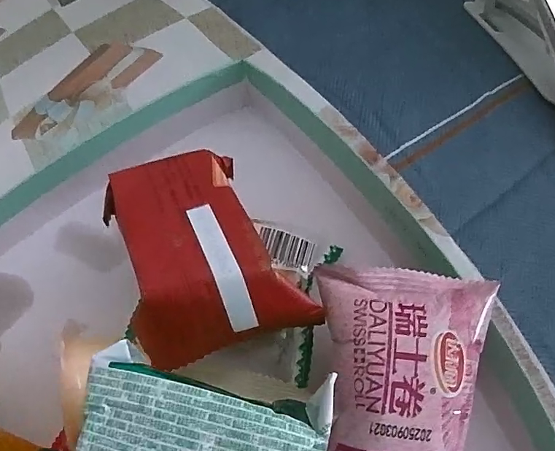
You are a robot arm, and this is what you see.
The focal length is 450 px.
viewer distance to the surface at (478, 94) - 9.5in.
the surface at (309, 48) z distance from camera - 10.3in.
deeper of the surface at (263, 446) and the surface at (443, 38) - The surface at (443, 38).
